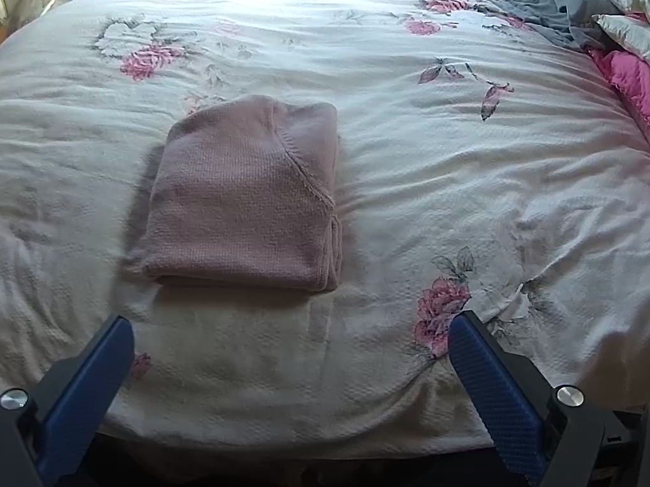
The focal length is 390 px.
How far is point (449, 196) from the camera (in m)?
0.472
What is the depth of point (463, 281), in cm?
40.7
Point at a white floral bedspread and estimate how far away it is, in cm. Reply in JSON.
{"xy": [451, 175], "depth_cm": 49.5}
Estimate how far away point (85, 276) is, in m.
0.405
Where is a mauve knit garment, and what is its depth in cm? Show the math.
Pixel: (247, 195)
Edge pixels: (153, 183), (333, 198)
Size in the image = √((333 − 153)² + (198 − 183)²) = 181 px
Actual size ≈ 20.9 cm
Distance from the camera = focal length × actual size ÷ size in the image = 390 × 20.9 ÷ 181 = 45.0 cm
